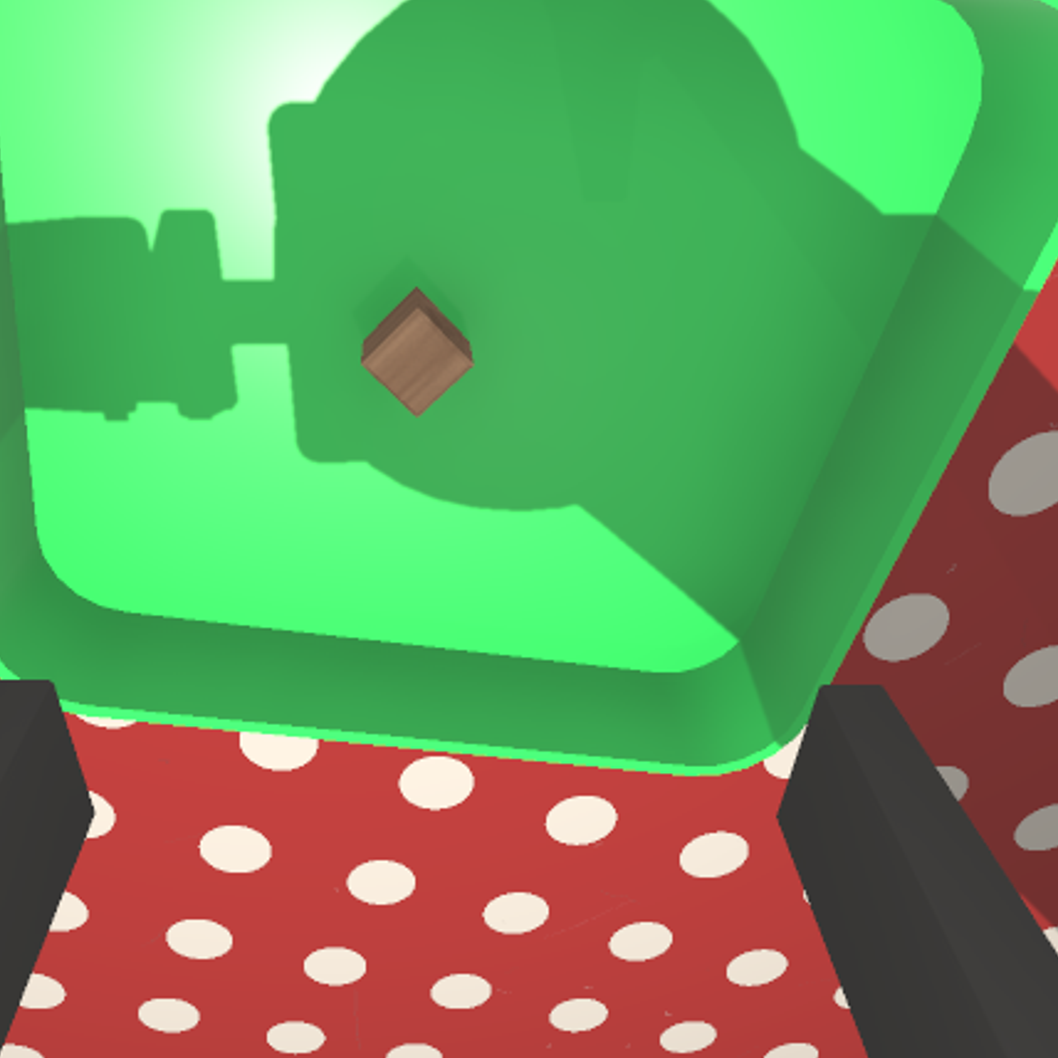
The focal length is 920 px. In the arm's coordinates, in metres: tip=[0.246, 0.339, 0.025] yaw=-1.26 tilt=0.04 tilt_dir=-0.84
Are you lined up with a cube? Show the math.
Cube: pixel (416, 352)
Going straight down, the gripper lands at: (420, 412)
Gap right in the picture ≈ -0.001 m
Gap up in the picture ≈ 0.014 m
Picture right, in the arm's axes = (cos(yaw), sin(yaw)) = (cos(-1.26), sin(-1.26)) = (0.306, -0.952)
Picture up, in the arm's axes = (-sin(yaw), cos(yaw)) = (0.952, 0.306)
Move = gap right * picture right + gap up * picture up = -0.001 * (0.306, -0.952) + 0.014 * (0.952, 0.306) = (0.013, 0.005) m
Target = tip + move = (0.246, 0.339) + (0.013, 0.005) = (0.259, 0.344) m
Distance to move = sqrt(0.013^2 + 0.005^2) = 0.014 m
Lined up (within 0.02 m)? 0.014 < 0.02, so yes
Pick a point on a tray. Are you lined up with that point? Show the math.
Tray: pixel (616, 270)
Going straight down, the gripper lands at: (420, 412)
Gap right in the picture ≈ 0.044 m
Gap up in the picture ≈ 0.027 m
Picture right, in the arm's axes = (cos(yaw), sin(yaw)) = (cos(-1.26), sin(-1.26)) = (0.306, -0.952)
Picture up, in the arm's axes = (-sin(yaw), cos(yaw)) = (0.952, 0.306)
Move = gap right * picture right + gap up * picture up = 0.044 * (0.306, -0.952) + 0.027 * (0.952, 0.306) = (0.039, -0.034) m
Target = tip + move = (0.246, 0.339) + (0.039, -0.034) = (0.285, 0.305) m
Distance to move = sqrt(0.039^2 + (-0.034)^2) = 0.052 m
Lined up (within 0.02 m)? 0.052 >= 0.02, so no
